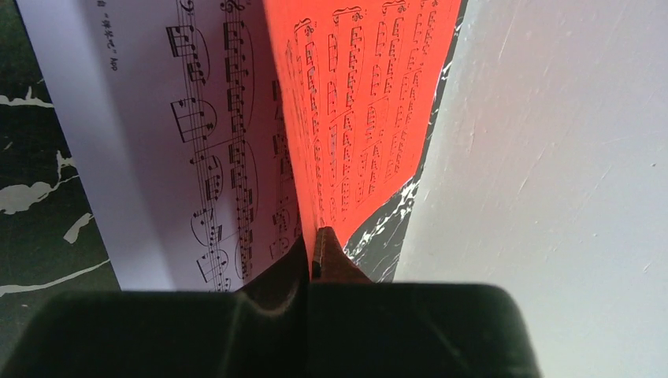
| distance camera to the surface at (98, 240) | 11.7 centimeters. |
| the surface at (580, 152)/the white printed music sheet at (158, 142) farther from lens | The surface at (580, 152). |
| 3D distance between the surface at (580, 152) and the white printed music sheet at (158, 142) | 35.8 centimeters. |
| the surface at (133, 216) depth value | 12.5 centimeters. |
